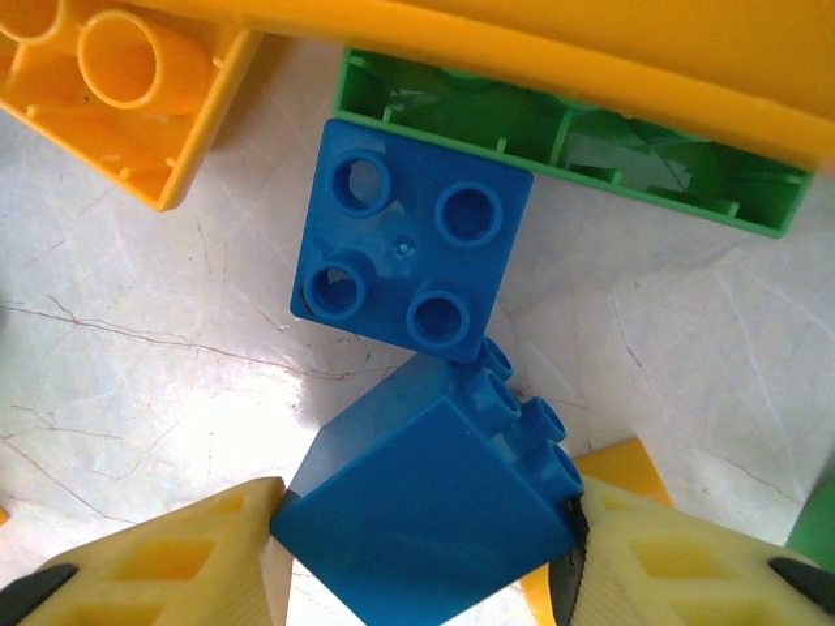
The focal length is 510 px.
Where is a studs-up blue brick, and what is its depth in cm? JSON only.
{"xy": [411, 235], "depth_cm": 7.7}
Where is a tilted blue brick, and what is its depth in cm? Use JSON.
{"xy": [418, 496], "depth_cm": 7.6}
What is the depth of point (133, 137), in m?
0.078
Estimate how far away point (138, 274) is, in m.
0.106
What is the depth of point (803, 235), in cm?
8.9
